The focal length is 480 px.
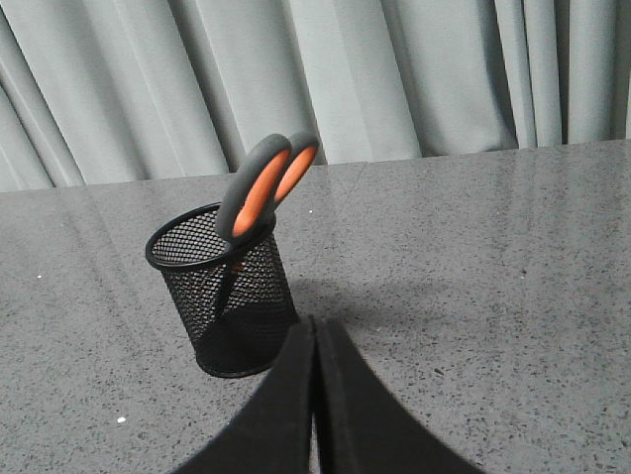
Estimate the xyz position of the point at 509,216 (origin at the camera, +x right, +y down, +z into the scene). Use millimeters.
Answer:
(179, -19, 448)

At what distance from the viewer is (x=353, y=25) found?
56.3 centimetres

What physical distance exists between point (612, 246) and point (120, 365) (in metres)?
0.39

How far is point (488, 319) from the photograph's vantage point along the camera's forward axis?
1.104 ft

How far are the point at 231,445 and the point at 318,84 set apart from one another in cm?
60.1

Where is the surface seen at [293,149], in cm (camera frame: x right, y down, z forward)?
(-1.2, -5.0, 27.4)

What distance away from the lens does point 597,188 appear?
455 millimetres

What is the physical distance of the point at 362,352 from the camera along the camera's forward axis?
33.6 centimetres

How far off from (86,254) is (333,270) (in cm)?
31.9

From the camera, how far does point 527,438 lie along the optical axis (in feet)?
0.83

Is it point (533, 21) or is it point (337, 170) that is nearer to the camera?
point (533, 21)

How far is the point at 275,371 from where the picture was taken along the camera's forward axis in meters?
0.09

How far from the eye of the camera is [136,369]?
373mm

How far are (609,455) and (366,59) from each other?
0.47 metres

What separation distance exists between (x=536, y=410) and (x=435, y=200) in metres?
0.27

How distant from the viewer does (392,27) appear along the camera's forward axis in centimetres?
58.5

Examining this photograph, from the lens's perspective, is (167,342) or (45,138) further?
(45,138)

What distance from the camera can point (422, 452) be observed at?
0.06m

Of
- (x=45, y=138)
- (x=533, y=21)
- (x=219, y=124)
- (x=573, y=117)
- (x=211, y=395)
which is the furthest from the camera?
(x=45, y=138)

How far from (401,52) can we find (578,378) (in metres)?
0.45

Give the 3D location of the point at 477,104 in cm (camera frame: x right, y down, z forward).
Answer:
(20.4, -16.6, 60.9)

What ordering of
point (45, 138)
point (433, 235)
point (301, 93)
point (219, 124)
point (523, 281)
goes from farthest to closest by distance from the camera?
1. point (45, 138)
2. point (219, 124)
3. point (301, 93)
4. point (433, 235)
5. point (523, 281)
